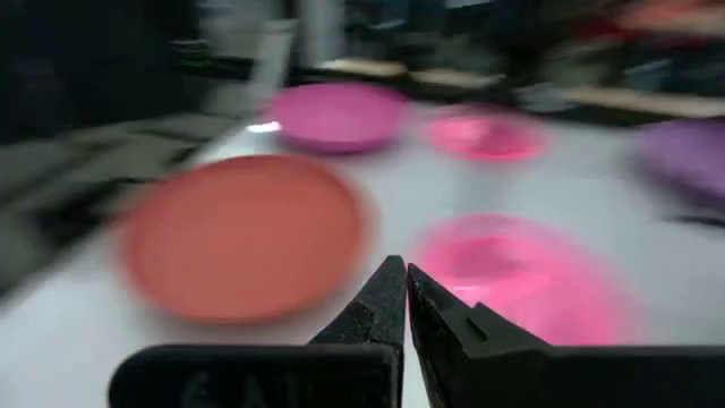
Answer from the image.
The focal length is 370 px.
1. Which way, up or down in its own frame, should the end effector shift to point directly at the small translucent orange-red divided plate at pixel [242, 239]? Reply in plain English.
To aim directly at the small translucent orange-red divided plate at pixel [242, 239], the end effector must shift, in its own frame, down.
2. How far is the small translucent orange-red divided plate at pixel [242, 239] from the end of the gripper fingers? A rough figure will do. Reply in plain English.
The gap from the gripper tips to the small translucent orange-red divided plate at pixel [242, 239] is around 0.23 meters.
